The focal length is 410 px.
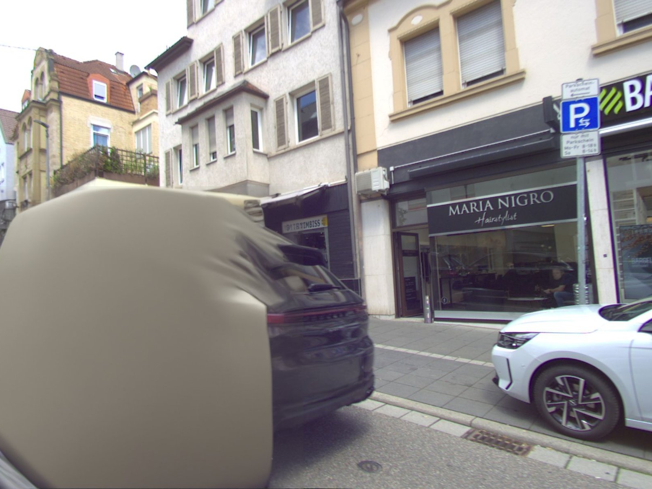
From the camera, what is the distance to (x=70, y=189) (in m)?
23.1

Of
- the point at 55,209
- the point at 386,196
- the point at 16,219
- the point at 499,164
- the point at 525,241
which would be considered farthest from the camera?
the point at 16,219

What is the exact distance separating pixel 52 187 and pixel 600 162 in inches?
1113

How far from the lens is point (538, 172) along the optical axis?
27.7 ft

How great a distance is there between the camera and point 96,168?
20.8 m

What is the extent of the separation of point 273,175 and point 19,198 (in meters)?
24.4

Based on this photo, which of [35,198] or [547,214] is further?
[35,198]

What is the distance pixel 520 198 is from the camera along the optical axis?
806 cm

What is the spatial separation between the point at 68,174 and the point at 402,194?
2227 centimetres

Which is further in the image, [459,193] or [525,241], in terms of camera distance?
[525,241]

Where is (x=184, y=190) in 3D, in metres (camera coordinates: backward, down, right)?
(-15.51, -2.03, -5.45)

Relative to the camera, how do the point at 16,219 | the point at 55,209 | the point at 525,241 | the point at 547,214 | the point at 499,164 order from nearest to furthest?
the point at 547,214 < the point at 499,164 < the point at 525,241 < the point at 55,209 < the point at 16,219

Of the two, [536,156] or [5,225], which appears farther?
[5,225]

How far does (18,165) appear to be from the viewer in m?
30.6

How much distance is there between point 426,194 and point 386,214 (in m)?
1.06

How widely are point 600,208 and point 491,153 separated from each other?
2.10 meters

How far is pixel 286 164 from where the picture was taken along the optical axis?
39.4ft

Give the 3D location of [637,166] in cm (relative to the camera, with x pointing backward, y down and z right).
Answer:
(-695, -127, 518)

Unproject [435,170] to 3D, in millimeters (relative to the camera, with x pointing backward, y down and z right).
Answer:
(-8986, -1560, 2384)

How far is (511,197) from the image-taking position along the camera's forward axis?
8.15 meters

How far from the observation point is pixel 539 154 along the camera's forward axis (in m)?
7.89

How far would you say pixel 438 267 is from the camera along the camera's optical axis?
31.7 ft

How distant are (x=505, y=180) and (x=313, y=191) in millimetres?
4523
